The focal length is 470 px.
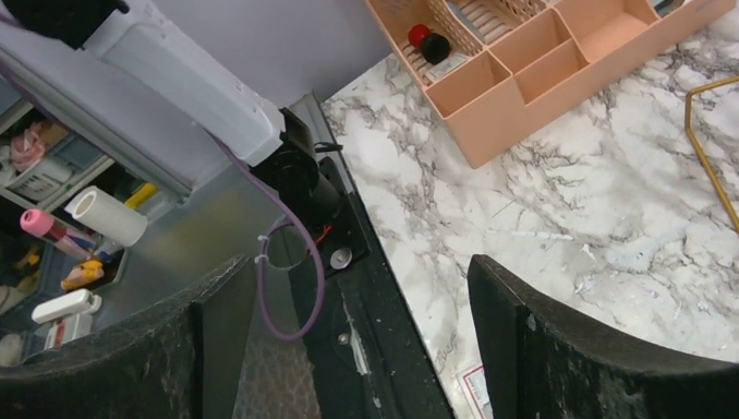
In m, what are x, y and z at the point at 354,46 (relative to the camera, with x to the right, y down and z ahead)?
(-0.025, -0.277, 0.800)

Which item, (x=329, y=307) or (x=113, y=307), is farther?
(x=113, y=307)

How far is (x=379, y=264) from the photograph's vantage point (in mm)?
544

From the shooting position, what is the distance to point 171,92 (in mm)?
437

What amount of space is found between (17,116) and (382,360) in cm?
229.1

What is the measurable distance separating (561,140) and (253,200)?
0.461 metres

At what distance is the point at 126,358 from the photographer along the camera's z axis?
0.075 meters

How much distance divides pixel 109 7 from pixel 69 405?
0.398 meters

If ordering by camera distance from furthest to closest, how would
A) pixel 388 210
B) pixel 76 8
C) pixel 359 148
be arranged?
pixel 359 148
pixel 388 210
pixel 76 8

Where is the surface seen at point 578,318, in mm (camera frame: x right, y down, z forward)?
(41, 21, 92)

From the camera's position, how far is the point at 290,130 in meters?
0.521

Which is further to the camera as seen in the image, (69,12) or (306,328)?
(306,328)

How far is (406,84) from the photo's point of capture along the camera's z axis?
27.84 inches

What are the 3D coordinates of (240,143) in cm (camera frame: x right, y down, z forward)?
(-13.3, -6.8, 49.1)

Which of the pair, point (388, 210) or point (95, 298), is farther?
point (95, 298)

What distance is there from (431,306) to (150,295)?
19.13 inches

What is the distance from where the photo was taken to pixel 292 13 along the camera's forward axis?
0.738m

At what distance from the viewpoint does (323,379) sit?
1.629 ft

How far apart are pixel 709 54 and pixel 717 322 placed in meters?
0.287

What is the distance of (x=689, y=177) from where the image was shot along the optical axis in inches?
16.23

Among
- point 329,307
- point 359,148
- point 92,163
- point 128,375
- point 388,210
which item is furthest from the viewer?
point 92,163

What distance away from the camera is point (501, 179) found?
519 mm

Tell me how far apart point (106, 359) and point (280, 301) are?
1.739ft
